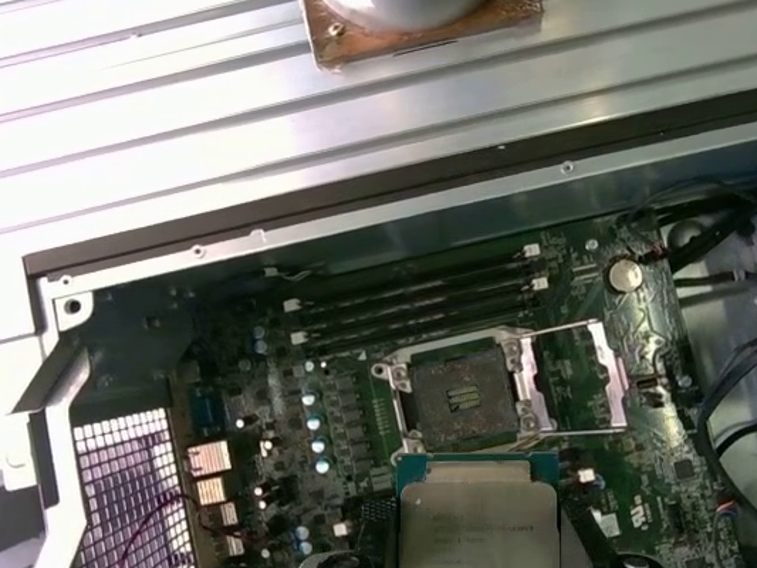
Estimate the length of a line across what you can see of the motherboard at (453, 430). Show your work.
Physical span: about 30.0 cm
Edge pixels: (191, 471), (696, 394)
Span in the image = sqrt((696 - 191)^2 + (471 - 394)^2) = 511 px
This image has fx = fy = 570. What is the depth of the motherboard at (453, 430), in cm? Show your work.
Depth = focal length * physical span / span in the image = 570 * 30.0 / 511 = 33.5 cm
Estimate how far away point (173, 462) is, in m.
0.309
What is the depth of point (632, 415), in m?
0.344
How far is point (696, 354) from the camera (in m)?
0.359
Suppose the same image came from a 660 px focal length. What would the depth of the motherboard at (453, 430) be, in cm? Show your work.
Depth = focal length * physical span / span in the image = 660 * 30.0 / 511 = 38.7 cm
